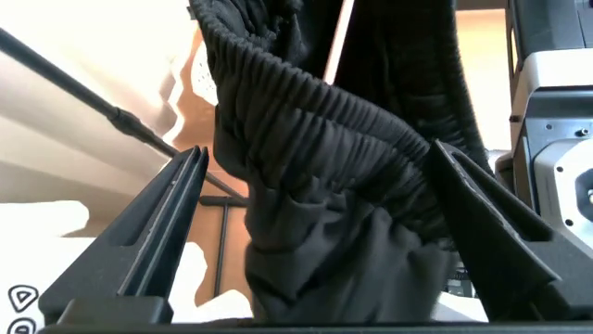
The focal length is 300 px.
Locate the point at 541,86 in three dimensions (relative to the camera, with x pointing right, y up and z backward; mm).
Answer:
(322, 107, -383)

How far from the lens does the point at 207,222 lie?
1.222m

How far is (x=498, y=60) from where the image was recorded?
127.2 cm

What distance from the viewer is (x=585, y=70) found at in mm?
369

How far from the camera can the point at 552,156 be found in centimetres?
36.9

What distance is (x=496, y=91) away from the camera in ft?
4.098

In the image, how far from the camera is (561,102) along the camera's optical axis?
38.7cm

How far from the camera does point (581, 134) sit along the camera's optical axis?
0.377 m

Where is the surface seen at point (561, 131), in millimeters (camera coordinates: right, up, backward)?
(354, 49, -390)

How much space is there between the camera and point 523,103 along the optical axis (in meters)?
0.408

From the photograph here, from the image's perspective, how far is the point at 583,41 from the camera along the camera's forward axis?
1.243 feet
